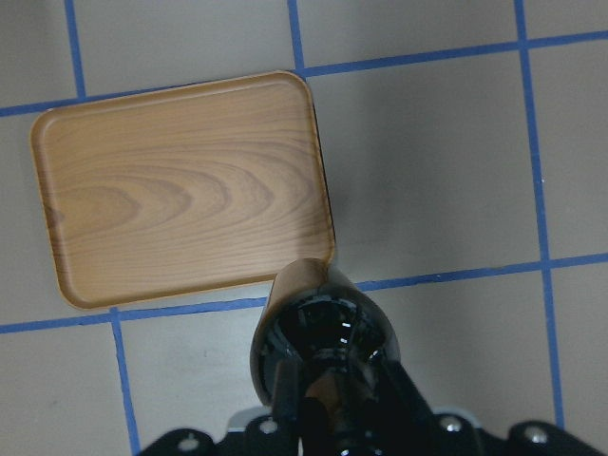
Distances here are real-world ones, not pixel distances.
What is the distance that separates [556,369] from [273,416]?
0.492 meters

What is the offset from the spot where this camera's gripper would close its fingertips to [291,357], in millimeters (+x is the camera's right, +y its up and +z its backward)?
(-19, 2, -29)

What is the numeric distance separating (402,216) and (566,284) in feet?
0.659

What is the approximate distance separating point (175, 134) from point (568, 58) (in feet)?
1.444

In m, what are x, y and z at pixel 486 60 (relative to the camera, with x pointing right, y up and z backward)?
(0.196, 0.183, -0.480)

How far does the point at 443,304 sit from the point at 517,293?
0.084 meters

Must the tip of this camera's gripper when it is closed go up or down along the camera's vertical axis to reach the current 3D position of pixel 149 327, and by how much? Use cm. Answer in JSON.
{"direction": "down", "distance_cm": 5.6}

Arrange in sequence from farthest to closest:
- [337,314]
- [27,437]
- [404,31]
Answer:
[27,437], [404,31], [337,314]

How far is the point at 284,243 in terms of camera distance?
0.491m

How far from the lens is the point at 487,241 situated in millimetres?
491

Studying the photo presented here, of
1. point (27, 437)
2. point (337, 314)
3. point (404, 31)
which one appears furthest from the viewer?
point (27, 437)

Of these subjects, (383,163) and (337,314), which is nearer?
(337,314)

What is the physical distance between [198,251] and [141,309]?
0.309ft

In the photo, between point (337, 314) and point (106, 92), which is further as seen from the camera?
point (106, 92)

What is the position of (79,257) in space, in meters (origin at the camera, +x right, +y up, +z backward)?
(-0.259, -0.035, -0.497)

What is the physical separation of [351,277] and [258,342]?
0.985 ft

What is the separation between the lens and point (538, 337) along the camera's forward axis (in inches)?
19.58

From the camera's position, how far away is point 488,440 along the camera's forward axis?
0.373 ft

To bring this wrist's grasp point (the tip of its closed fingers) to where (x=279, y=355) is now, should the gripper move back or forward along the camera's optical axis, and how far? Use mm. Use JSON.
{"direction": "forward", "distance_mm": 34}

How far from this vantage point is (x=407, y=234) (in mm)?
492

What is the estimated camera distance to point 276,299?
217mm

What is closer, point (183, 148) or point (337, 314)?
point (337, 314)

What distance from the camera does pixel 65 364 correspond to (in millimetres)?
506

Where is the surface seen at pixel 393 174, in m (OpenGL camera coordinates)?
(0.095, 0.059, -0.488)

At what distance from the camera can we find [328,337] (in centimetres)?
18.9

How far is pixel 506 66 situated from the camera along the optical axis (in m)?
0.480

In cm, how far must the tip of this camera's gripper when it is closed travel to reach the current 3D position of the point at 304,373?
1.6
